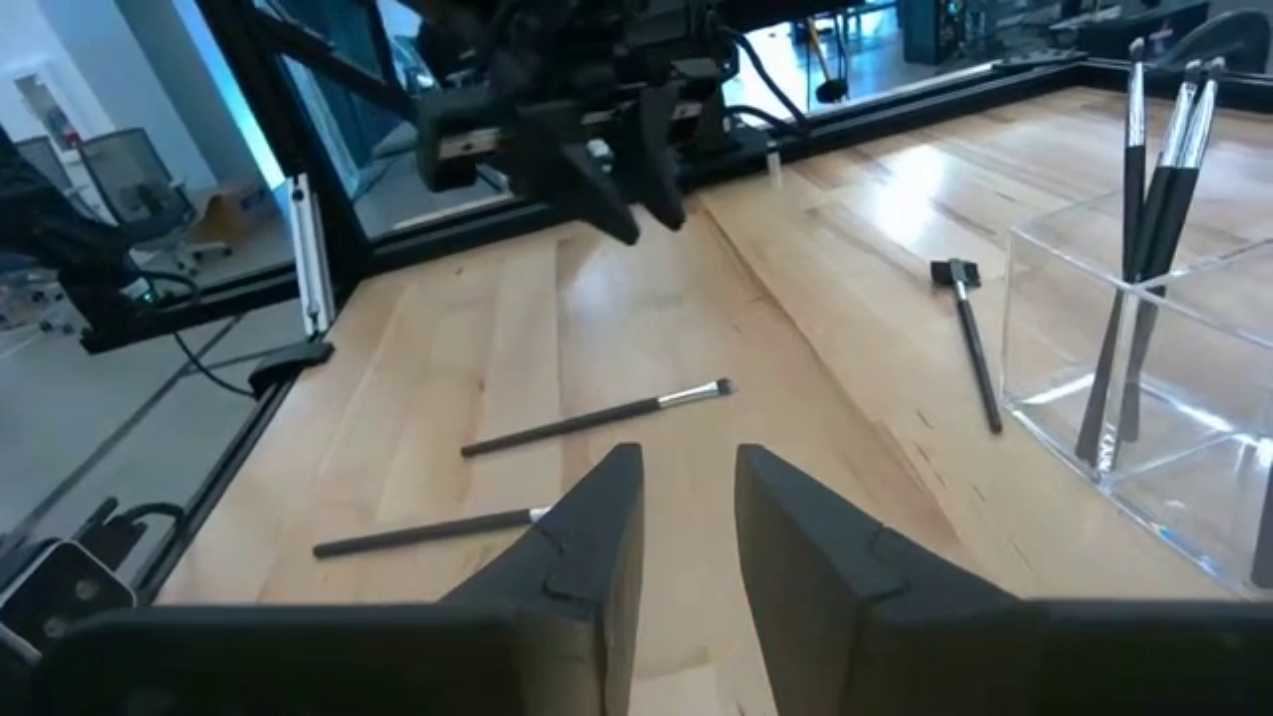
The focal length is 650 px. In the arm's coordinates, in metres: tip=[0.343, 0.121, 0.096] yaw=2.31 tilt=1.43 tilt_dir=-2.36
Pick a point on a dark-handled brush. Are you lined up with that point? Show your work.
Dark-handled brush: at (647, 406)
Spot straight below the gripper: below the image
Gap right in the image ≈ -0.030 m
Gap up in the image ≈ 0.188 m
Image right, in the arm's axes = (cos(yaw), sin(yaw)) = (cos(2.31), sin(2.31)) = (-0.674, 0.739)
Image up, in the arm's axes = (-sin(yaw), cos(yaw)) = (-0.739, -0.674)
Move = gap right · image right + gap up · image up = -0.030 · (-0.674, 0.739) + 0.188 · (-0.739, -0.674) = (-0.119, -0.149) m
Target = tip + move = (0.343, 0.121) + (-0.119, -0.149) = (0.224, -0.028) m
Length of the move = √((-0.119)² + (-0.149)²) = 0.191 m
Lined up (within 0.02 m)? 0.191 ≥ 0.02, so no
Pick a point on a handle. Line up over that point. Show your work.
Handle: at (965, 307)
Spot straight below the gripper: below the image
Gap right in the image ≈ 0.142 m
Gap up in the image ≈ 0.221 m
Image right, in the arm's axes = (cos(yaw), sin(yaw)) = (cos(2.31), sin(2.31)) = (-0.674, 0.739)
Image up, in the arm's axes = (-sin(yaw), cos(yaw)) = (-0.739, -0.674)
Move = gap right · image right + gap up · image up = 0.142 · (-0.674, 0.739) + 0.221 · (-0.739, -0.674) = (-0.259, -0.044) m
Target = tip + move = (0.343, 0.121) + (-0.259, -0.044) = (0.084, 0.077) m
Length of the move = √((-0.259)² + (-0.044)²) = 0.263 m
Lined up before the move (within 0.02 m)? 0.263 ≥ 0.02, so no
